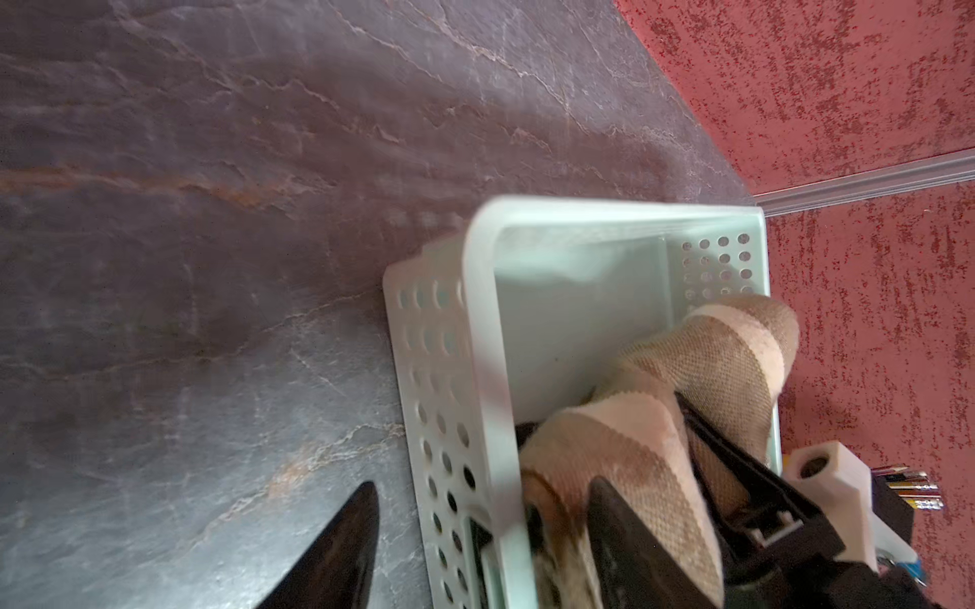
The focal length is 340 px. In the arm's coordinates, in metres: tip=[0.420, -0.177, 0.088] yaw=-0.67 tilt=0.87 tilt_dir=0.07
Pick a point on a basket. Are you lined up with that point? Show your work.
Basket: at (489, 320)
Spot straight below the gripper: (372, 433)
Gap right in the picture ≈ 0.002 m
Gap up in the picture ≈ 0.045 m
Picture right, in the arm's axes = (cos(yaw), sin(yaw)) = (cos(-0.67), sin(-0.67)) = (0.784, -0.621)
Picture up, in the arm's axes = (-sin(yaw), cos(yaw)) = (0.621, 0.784)
Move = gap right * picture right + gap up * picture up = 0.002 * (0.784, -0.621) + 0.045 * (0.621, 0.784) = (0.030, 0.034) m
Target = tip + move = (0.420, -0.177) + (0.030, 0.034) = (0.450, -0.143) m
Distance to move = sqrt(0.030^2 + 0.034^2) = 0.045 m
Lined up (within 0.02 m)? 0.045 >= 0.02, so no
